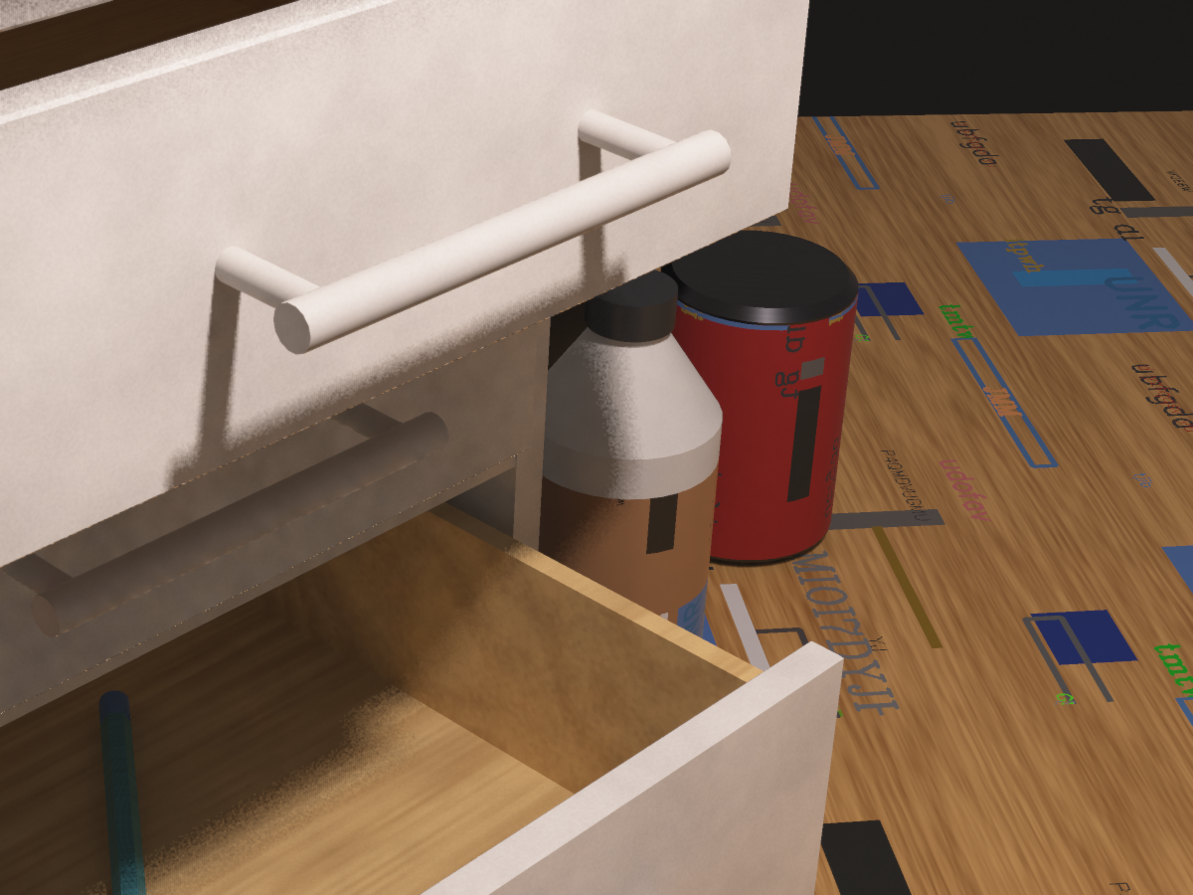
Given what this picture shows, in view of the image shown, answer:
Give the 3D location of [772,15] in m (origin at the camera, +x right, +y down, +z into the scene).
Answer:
(0.045, -0.109, 0.641)

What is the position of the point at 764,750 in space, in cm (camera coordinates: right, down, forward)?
(4.7, 8.5, 70.8)

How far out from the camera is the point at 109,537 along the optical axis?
656 millimetres

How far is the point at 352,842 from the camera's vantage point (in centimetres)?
78.5

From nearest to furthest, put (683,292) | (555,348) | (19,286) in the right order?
1. (19,286)
2. (683,292)
3. (555,348)

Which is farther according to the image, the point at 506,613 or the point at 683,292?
the point at 683,292

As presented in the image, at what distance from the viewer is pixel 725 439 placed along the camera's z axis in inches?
36.82

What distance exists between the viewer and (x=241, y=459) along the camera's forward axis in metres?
0.684

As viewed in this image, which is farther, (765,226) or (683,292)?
(765,226)

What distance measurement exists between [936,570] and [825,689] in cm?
25.7

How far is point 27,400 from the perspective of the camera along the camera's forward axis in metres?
0.496

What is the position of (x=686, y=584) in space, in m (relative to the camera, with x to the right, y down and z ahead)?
(0.030, 0.046, 0.857)

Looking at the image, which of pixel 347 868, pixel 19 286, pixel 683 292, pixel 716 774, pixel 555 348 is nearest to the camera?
pixel 19 286

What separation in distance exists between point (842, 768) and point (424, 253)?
0.386 metres

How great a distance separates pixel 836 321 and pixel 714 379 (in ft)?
0.162

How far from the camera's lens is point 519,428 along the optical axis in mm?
775

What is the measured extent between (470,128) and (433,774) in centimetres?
30.7

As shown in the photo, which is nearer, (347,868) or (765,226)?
(347,868)

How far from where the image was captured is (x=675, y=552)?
0.845 m

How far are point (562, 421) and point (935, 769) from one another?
0.578 feet

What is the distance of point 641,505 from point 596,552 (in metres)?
0.024

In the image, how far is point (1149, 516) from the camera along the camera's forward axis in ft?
3.329

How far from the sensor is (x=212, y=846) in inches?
30.70
